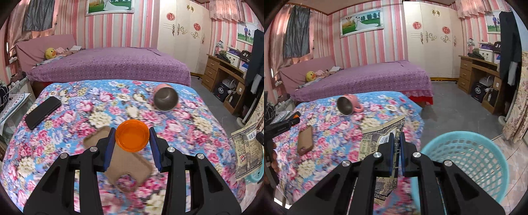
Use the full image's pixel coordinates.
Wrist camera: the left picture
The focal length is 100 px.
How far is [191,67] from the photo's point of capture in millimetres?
2247

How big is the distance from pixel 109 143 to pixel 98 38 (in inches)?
118.81

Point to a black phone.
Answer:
[43,112]

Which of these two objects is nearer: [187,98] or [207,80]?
[187,98]

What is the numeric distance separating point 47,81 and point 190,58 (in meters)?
2.952

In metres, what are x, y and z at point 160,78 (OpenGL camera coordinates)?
(0.286, 0.265, -0.962)

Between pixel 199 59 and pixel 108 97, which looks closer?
pixel 108 97

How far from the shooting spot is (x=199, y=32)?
1659 mm

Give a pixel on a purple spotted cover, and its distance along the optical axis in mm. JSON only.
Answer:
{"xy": [107, 66], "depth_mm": 883}

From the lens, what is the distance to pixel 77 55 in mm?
1345

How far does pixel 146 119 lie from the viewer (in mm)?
269

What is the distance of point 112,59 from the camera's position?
934mm

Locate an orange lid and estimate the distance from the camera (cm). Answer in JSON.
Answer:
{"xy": [132, 136], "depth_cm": 11.4}

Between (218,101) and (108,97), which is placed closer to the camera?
(108,97)

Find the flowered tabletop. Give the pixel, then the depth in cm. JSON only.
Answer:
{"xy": [82, 115], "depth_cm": 26.6}

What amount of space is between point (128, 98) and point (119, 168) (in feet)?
0.724

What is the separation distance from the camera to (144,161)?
17.1cm

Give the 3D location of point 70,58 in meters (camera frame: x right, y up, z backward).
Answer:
(-0.829, 0.623, -1.086)

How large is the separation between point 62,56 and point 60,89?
5.206ft

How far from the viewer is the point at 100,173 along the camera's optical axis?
148mm

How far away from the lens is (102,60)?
35.83 inches

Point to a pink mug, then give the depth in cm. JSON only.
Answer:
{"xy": [165, 97], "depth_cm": 31.1}
